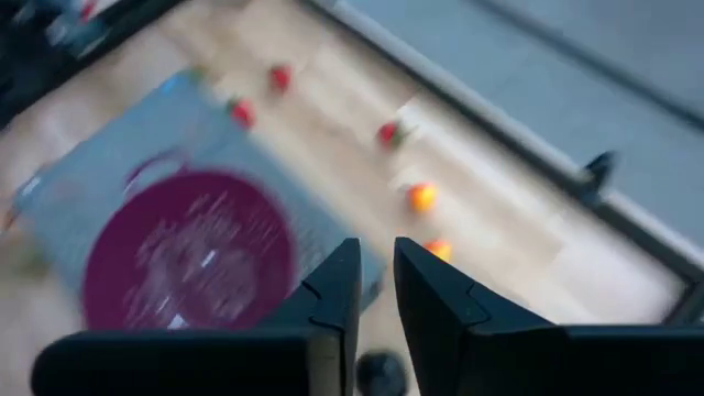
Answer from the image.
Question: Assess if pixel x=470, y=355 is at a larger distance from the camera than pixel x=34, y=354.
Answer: no

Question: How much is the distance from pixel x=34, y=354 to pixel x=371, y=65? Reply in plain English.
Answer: Around 23.0 in, point to point.

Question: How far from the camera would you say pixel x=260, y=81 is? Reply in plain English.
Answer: About 22.0 in.

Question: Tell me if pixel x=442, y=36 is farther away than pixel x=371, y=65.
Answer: yes

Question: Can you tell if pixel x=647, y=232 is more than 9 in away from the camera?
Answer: yes

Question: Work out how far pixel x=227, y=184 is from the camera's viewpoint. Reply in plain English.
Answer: It's 10.9 in away.

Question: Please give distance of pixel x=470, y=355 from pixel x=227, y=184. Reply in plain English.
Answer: That's roughly 9.8 in.

